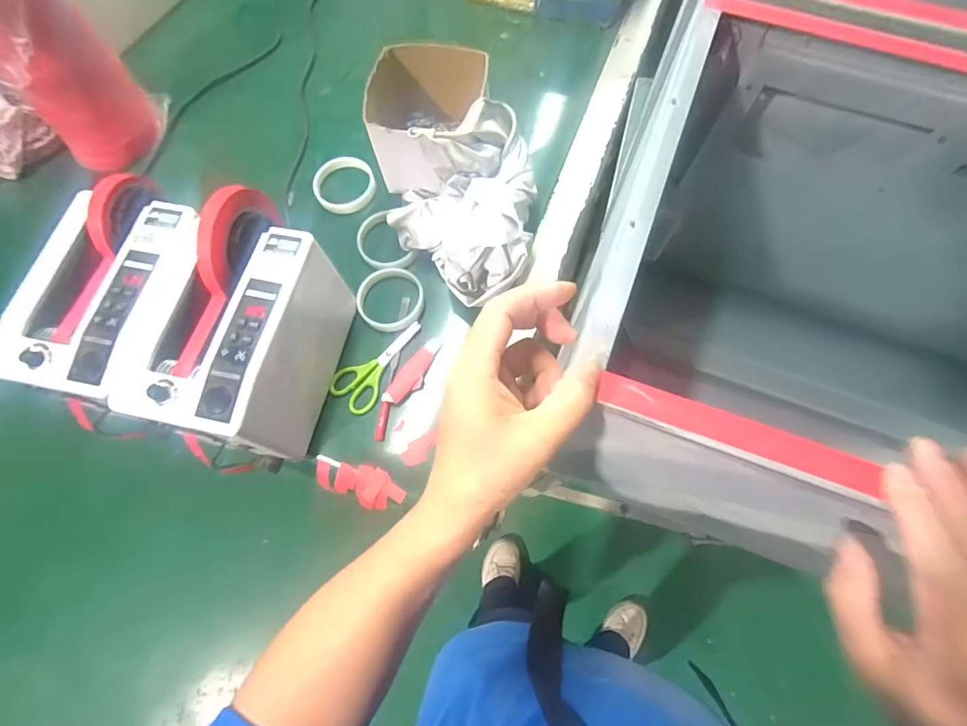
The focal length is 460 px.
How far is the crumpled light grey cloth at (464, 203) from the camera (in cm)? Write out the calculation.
Opposite edges: (474, 102), (474, 308)
Actual size: about 25.3 cm
Size in pixels = 308 - 102 = 206 px
Distance from the camera = focal length * actual size / size in pixels = 460 * 25.3 / 206 = 56.5 cm
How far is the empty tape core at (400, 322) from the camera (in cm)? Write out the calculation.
Opposite edges: (355, 300), (424, 300)
Actual size: about 8.8 cm
Size in pixels = 424 - 355 = 69 px
Distance from the camera = focal length * actual size / size in pixels = 460 * 8.8 / 69 = 58.7 cm
